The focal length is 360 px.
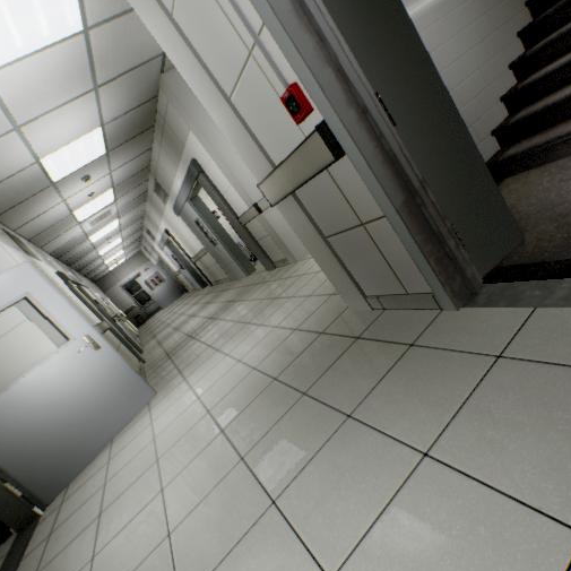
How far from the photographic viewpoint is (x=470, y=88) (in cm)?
311

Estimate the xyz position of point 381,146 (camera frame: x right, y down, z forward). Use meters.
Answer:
(0.45, -0.64, 1.70)

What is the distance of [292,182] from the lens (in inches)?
86.2

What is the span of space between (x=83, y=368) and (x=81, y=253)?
919cm

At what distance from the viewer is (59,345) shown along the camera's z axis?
4261 mm

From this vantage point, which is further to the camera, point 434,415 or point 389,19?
point 389,19

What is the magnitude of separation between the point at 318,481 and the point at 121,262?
21.0 metres

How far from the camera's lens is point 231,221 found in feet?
22.7

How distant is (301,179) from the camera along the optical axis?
2094 mm

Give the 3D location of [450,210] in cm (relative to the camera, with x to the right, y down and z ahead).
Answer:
(86, -38, 186)

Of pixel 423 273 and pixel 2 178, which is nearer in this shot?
pixel 423 273

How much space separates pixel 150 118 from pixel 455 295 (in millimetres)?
6239

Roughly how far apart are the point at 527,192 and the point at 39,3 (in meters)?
4.03

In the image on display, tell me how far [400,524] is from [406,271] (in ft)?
4.18

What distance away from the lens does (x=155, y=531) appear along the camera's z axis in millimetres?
1921

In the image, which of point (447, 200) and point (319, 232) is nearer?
point (447, 200)

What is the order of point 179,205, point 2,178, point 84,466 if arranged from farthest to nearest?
point 179,205, point 2,178, point 84,466

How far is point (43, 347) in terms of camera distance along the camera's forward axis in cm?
423

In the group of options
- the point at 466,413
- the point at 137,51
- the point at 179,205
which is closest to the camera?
the point at 466,413

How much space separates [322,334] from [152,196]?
9286 mm

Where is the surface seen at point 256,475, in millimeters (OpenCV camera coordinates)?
(-142, 950, 1763)

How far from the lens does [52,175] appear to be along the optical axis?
5865mm

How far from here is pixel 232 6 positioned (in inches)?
66.5
